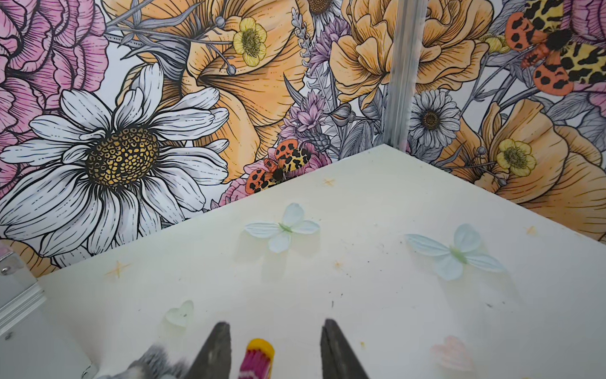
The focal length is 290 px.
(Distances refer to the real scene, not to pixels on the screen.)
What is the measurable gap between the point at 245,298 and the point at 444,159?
511 mm

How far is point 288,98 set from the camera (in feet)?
1.71

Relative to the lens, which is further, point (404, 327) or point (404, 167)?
point (404, 167)

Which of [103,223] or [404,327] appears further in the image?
[103,223]

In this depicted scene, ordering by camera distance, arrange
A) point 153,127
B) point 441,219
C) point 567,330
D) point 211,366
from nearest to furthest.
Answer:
point 211,366 → point 567,330 → point 153,127 → point 441,219

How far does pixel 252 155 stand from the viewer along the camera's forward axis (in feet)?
1.74

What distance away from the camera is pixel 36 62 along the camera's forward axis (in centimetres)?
30.7

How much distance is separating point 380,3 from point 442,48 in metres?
0.14

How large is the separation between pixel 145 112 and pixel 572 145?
63.6cm

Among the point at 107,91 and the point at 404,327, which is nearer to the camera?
the point at 404,327

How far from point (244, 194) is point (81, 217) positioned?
266 millimetres

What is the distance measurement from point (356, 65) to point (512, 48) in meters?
0.25

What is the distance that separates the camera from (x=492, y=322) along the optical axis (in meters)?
0.33

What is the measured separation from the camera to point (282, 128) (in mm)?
542

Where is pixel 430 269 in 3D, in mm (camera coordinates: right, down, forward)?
(164, 96, 393)

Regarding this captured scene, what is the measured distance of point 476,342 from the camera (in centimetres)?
31.6

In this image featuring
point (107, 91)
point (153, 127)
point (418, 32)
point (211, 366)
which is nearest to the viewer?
point (211, 366)

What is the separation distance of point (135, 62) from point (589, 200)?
68.7cm

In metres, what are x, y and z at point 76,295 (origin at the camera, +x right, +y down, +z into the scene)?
(-0.303, 0.132, 0.364)

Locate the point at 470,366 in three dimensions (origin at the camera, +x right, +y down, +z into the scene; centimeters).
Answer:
(15.9, 15.8, 29.7)

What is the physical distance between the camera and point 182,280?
15.14 inches

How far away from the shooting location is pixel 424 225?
46.3cm

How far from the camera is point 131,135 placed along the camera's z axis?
397 mm
